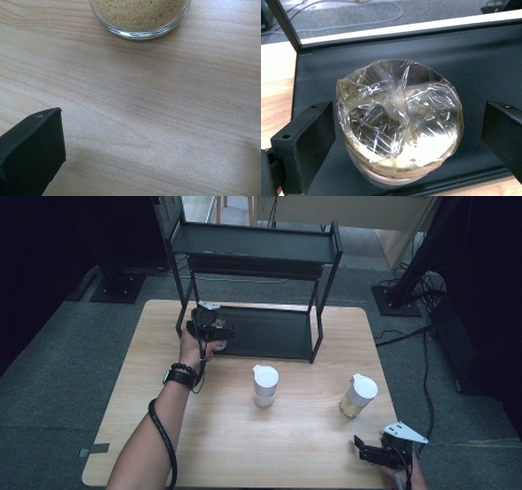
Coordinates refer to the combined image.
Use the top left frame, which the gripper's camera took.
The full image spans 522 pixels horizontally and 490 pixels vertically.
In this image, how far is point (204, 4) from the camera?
147mm

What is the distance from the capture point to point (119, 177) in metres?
0.098

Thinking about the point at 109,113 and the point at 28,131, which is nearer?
the point at 28,131

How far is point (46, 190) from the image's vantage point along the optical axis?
9.9 cm

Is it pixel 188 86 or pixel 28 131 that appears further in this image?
pixel 188 86

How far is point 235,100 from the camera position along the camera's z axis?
0.111m

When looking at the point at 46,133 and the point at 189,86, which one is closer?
the point at 46,133

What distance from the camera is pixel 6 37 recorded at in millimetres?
145

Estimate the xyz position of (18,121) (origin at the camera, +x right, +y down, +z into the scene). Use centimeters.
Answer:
(-5.5, 1.1, 11.5)

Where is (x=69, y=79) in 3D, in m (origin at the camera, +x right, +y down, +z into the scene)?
(-0.033, -0.010, 0.126)

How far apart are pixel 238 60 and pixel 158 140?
66mm

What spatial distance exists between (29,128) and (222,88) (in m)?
0.093

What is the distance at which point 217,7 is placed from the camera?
14.5cm

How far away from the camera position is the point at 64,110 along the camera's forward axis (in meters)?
0.117

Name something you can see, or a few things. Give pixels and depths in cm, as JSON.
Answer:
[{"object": "grain jar", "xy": [140, 5], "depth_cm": 11.0}]

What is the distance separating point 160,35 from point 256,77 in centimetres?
5.8

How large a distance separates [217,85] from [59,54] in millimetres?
92

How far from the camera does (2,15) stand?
0.156 m
